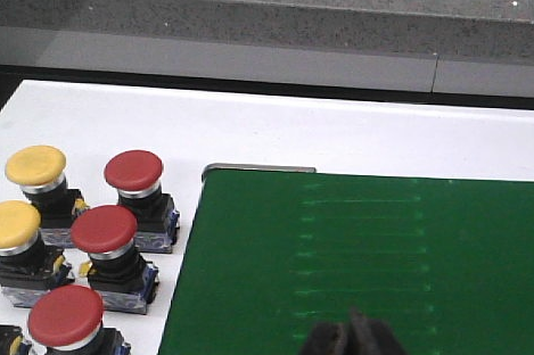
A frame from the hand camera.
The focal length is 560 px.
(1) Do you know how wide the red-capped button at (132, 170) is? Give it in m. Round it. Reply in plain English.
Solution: About 0.04 m.
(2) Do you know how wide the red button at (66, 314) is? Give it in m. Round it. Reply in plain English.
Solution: About 0.04 m.
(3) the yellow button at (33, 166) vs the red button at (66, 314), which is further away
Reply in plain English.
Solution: The more distant is the yellow button.
